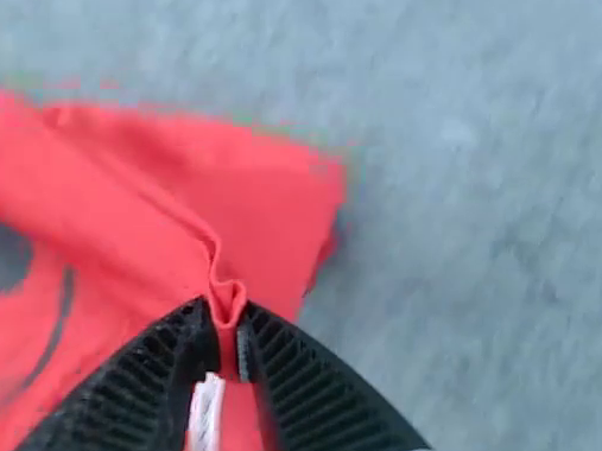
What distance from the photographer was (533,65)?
0.251m

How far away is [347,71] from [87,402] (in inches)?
7.31

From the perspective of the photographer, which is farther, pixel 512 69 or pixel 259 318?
pixel 512 69

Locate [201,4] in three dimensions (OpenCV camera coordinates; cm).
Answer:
(-4.3, -9.5, 23.2)

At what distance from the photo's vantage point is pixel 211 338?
0.121 meters

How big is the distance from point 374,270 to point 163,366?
0.140 m

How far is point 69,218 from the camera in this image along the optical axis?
0.180m

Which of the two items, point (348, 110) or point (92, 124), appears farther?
point (348, 110)

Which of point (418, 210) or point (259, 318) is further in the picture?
point (418, 210)

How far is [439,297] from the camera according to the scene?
23.3cm

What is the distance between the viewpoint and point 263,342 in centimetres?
11.6

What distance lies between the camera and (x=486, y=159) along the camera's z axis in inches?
9.56

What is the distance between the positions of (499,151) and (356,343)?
105 millimetres

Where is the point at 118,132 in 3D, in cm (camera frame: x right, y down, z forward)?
(-6.8, -3.5, 19.7)

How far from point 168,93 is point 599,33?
197 mm

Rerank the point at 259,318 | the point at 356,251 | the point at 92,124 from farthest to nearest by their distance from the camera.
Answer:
the point at 356,251 > the point at 92,124 > the point at 259,318

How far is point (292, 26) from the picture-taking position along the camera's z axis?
0.777ft

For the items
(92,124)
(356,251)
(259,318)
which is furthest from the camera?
(356,251)

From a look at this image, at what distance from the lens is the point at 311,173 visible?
0.689ft

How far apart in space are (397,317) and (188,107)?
12.5 centimetres

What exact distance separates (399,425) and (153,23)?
0.198 m

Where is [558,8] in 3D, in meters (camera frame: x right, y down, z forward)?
(0.117, -0.099, 0.257)

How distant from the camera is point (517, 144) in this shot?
0.806 feet
